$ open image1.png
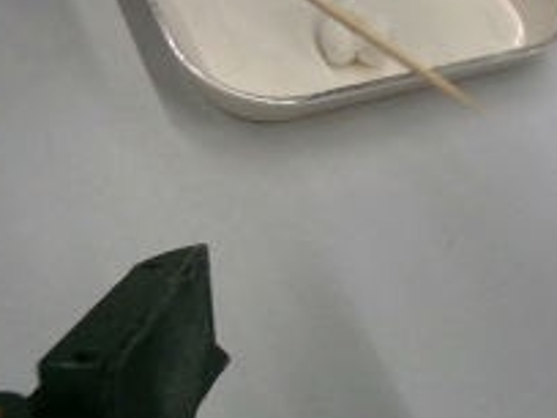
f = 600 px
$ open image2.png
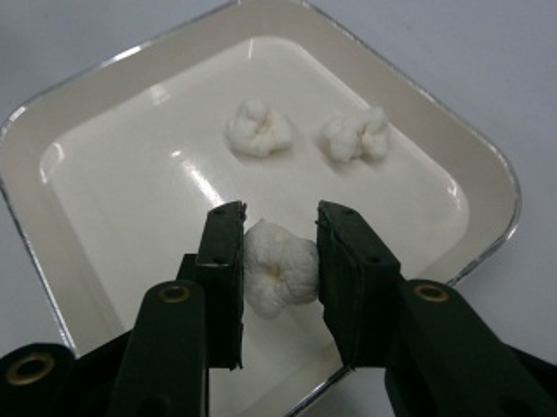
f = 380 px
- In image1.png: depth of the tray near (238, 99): 17 cm
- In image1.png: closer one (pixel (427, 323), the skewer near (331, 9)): pixel (427, 323)
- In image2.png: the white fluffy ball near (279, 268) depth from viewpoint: 9 cm
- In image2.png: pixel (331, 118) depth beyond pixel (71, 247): 3 cm
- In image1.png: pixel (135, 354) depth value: 7 cm
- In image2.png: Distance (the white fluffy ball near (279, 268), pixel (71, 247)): 9 cm
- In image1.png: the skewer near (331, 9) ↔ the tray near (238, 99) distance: 6 cm
